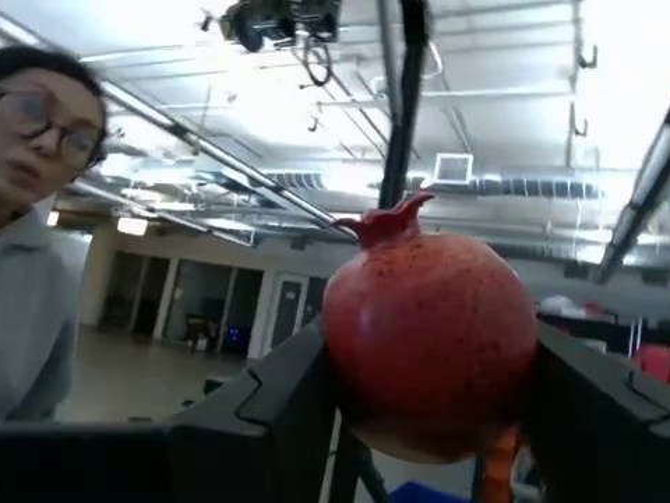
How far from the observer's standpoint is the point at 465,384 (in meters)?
0.077

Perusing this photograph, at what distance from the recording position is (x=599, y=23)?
90.90 inches

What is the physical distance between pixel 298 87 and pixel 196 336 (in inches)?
130.82

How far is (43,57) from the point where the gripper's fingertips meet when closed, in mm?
690

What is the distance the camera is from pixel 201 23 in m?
2.970

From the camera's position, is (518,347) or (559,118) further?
(559,118)

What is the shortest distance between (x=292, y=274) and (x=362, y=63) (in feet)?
9.952

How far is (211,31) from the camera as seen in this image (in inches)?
120.72

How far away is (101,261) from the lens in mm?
5769

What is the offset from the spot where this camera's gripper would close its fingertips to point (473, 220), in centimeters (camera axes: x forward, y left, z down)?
(477.9, -152.4, -36.5)

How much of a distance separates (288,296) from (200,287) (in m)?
1.108

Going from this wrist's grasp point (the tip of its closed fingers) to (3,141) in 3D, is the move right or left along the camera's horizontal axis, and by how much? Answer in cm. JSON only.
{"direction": "left", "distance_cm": 41.6}

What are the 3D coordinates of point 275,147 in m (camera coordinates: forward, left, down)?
(4.631, 0.583, -1.046)

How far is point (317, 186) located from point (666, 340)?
3.882 m

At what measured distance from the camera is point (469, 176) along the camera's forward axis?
4.208 meters

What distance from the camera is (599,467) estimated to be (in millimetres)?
63

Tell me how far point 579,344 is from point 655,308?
208.26 inches

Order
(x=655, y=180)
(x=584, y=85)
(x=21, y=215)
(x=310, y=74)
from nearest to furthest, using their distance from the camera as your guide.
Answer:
1. (x=21, y=215)
2. (x=655, y=180)
3. (x=584, y=85)
4. (x=310, y=74)

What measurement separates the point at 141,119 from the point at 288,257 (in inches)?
92.61

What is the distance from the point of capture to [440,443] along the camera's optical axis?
81mm

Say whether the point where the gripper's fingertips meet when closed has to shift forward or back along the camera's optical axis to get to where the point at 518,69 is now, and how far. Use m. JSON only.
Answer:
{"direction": "forward", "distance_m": 2.764}

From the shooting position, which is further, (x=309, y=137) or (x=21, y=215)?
(x=309, y=137)

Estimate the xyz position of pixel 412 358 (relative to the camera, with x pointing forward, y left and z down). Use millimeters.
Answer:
(78, -14, 19)

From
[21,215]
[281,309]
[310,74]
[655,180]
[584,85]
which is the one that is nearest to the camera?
[21,215]

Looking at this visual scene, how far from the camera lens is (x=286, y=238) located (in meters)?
5.740

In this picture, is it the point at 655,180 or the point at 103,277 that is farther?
the point at 103,277

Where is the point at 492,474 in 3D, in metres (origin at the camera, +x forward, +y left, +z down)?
(2.466, -0.891, 1.263)
